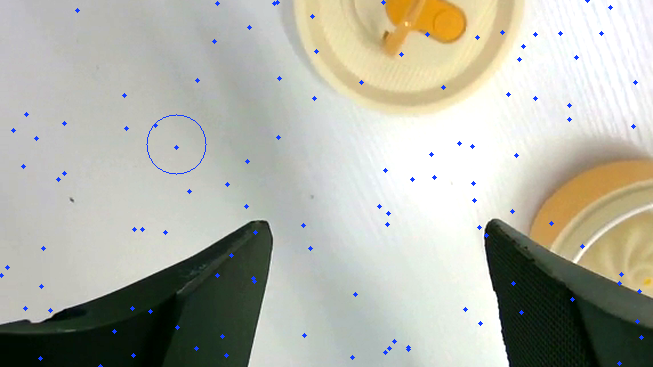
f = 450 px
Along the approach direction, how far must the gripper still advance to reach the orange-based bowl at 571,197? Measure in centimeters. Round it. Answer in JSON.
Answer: {"answer_cm": 7}
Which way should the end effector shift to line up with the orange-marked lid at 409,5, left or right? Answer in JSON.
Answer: {"answer": "right"}
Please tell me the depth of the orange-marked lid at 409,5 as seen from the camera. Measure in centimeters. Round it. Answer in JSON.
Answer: {"answer_cm": 21}
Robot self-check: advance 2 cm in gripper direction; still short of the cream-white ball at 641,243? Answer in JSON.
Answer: {"answer": true}
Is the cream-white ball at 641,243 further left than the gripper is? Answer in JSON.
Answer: {"answer": false}
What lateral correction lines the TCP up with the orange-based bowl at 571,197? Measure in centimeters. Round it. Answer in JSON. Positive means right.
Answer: {"right_cm": 11}
